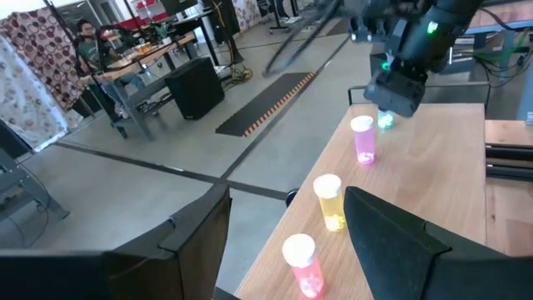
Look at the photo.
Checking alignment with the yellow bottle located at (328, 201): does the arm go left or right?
Right.
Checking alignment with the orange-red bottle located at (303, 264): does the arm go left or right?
Right.
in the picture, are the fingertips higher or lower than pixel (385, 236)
Higher.
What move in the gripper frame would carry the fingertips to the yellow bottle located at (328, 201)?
0.05 meters right, then 0.08 meters down, then 0.13 meters forward.
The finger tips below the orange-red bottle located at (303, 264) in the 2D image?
No.
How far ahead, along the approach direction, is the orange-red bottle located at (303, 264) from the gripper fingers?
Approximately 0.07 meters.
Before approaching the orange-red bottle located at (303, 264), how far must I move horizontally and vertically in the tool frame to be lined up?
0.02 meters right, then 0.10 meters down.
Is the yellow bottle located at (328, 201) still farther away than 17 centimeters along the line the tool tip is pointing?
No.
